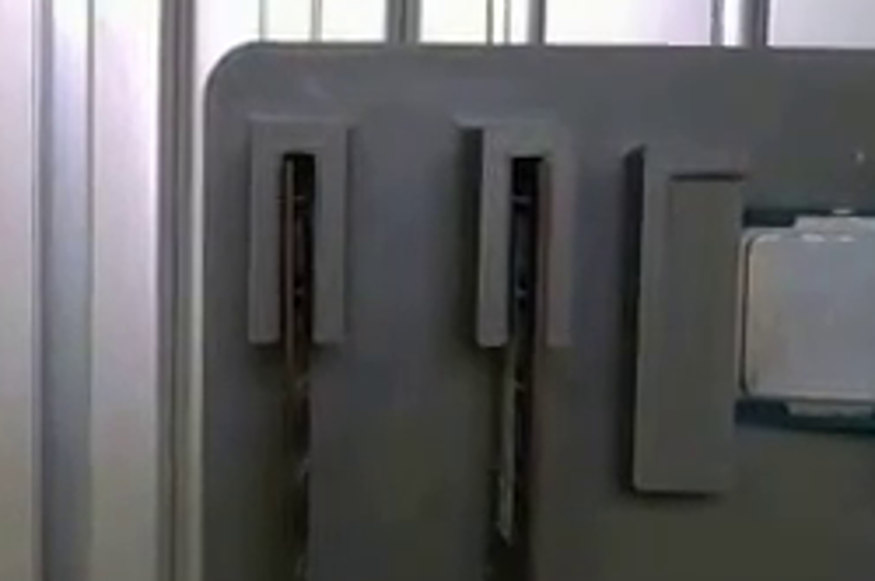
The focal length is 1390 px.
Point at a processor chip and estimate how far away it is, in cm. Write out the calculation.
Position in the image: (848, 288)
Endpoints: (848, 211), (848, 428)
Span in pixels = 428 - 211 = 217 px
Real span ≈ 3.7 cm
Distance = focal length × real span / span in pixels = 1390 × 3.7 / 217 = 23.7 cm
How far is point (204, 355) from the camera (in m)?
0.240
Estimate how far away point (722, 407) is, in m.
0.230
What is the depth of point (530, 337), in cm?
23.2
